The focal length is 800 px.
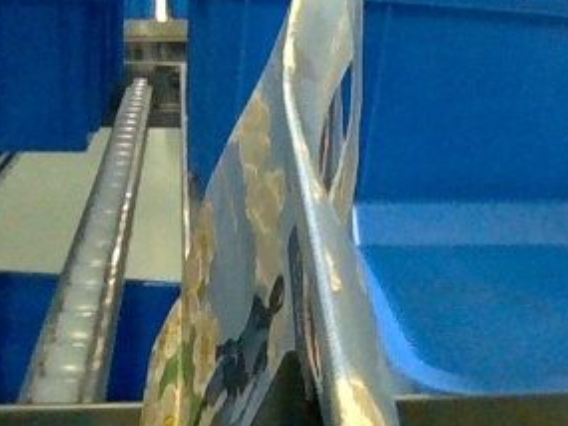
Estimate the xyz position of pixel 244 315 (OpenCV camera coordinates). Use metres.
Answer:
(-0.006, 0.016, 0.124)

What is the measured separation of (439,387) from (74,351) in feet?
0.641

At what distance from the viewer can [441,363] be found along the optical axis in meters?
0.430

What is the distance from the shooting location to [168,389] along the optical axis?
6.47 inches

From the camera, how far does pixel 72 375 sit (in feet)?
1.352

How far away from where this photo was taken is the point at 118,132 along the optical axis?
2.958 feet

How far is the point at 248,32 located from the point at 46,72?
0.295m

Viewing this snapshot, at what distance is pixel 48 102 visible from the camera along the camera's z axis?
754 mm

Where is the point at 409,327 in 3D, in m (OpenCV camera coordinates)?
(0.071, 0.065, 0.461)

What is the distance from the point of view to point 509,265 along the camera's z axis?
541 millimetres

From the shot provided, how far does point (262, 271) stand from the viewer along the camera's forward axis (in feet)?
0.383

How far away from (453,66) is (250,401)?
0.463m

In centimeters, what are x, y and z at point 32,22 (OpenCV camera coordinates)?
(-23.3, -17.7, 72.6)

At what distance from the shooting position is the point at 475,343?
1.477ft

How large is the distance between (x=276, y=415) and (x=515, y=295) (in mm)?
448

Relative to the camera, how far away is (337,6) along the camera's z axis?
0.403ft
